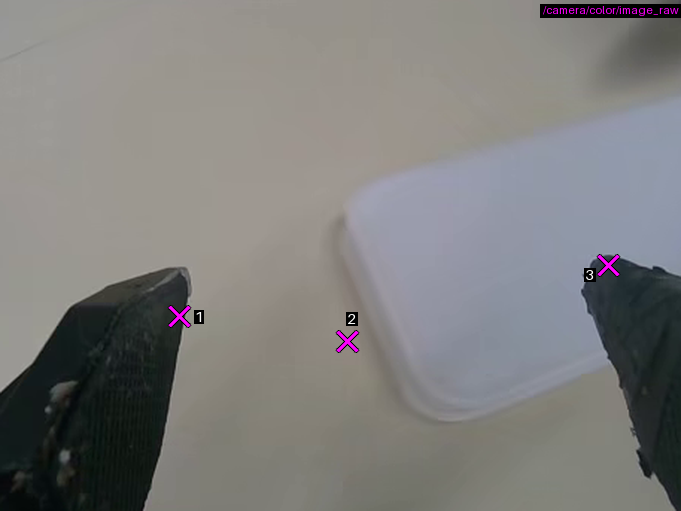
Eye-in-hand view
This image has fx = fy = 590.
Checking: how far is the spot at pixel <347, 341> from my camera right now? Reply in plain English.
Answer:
21.1 centimetres, roughly.
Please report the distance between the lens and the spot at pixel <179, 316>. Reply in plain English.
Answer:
I'd estimate 9.8 centimetres.
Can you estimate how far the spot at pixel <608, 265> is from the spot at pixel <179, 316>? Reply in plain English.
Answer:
approx 7.2 centimetres
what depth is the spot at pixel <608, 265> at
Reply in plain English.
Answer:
Depth: 9.9 centimetres.
